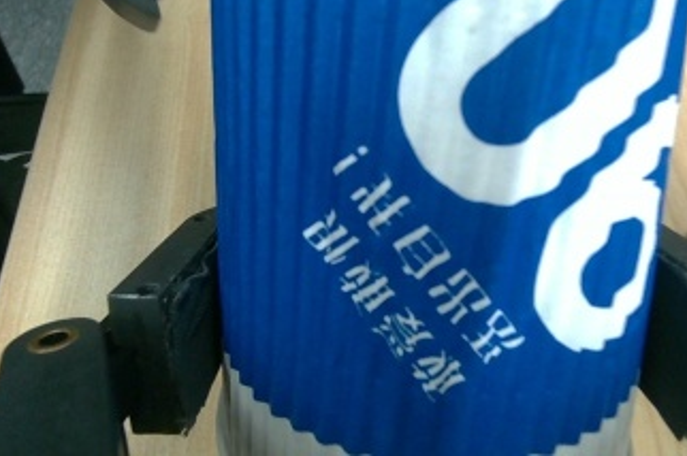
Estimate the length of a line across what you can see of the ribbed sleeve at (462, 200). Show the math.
Physical span ≈ 5.8 cm
Edge pixels: (218, 200), (662, 200)
Span in the image = 662 − 218 = 444 px
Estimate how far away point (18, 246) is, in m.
0.15
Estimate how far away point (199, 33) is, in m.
0.20
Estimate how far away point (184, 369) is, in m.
0.07
